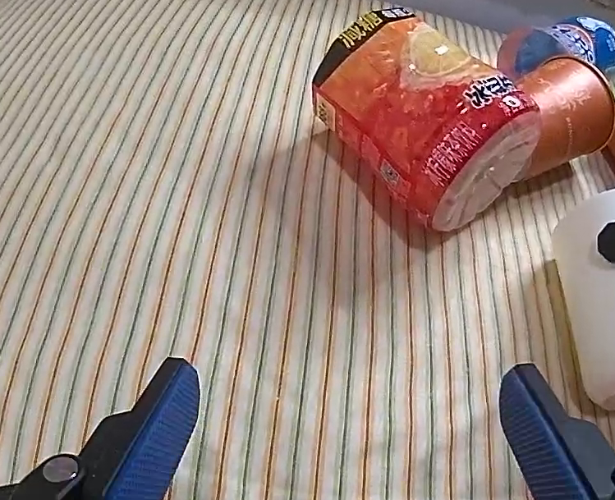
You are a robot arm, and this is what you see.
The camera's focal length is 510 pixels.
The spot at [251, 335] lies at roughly 211 millimetres from the camera.
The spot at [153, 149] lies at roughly 256 millimetres from the camera.
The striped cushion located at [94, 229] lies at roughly 222 millimetres from the camera.
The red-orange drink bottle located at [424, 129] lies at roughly 208 millimetres from the camera.
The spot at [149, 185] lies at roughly 243 millimetres from the camera.
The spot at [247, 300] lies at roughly 219 millimetres from the camera.
